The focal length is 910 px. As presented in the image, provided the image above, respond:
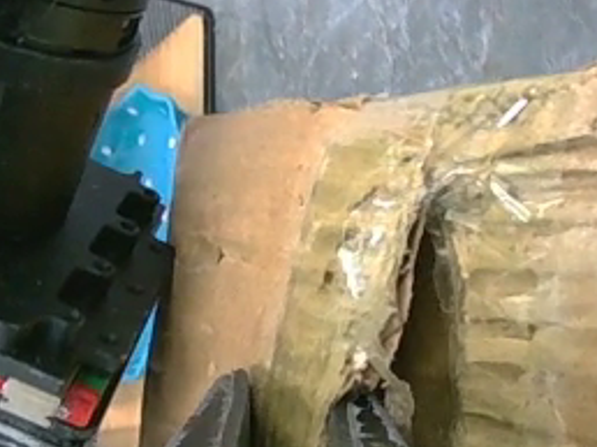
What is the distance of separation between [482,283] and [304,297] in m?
0.03

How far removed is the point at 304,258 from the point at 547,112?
0.04 meters

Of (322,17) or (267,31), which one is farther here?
(267,31)

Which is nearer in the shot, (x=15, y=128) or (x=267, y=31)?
(x=15, y=128)

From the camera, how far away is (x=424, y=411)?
12.8 cm

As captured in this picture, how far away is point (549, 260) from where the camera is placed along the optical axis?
0.375 ft

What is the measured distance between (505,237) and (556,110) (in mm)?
18

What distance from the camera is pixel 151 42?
0.69 meters

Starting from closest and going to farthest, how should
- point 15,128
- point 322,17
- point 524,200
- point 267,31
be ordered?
point 524,200, point 15,128, point 322,17, point 267,31

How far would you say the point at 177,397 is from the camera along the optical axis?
180 millimetres

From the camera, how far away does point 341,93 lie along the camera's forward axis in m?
0.48

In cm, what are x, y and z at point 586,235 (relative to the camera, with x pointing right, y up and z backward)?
(3.5, -0.2, -11.0)

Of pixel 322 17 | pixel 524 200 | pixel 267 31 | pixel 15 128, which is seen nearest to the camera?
pixel 524 200

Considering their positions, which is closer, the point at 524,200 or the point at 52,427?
the point at 524,200

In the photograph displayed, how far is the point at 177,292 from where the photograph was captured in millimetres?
188

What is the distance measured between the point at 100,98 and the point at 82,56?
12 mm

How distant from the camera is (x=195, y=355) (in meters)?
0.17

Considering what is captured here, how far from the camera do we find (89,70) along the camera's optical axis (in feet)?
0.49

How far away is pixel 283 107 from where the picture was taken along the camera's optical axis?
166 mm

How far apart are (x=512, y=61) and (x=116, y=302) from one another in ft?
0.84

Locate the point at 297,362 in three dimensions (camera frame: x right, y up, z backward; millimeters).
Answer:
(0, -21, -135)

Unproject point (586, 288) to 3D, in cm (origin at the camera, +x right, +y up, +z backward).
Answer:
(3.5, -0.8, -11.0)

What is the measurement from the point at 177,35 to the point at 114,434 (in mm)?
277
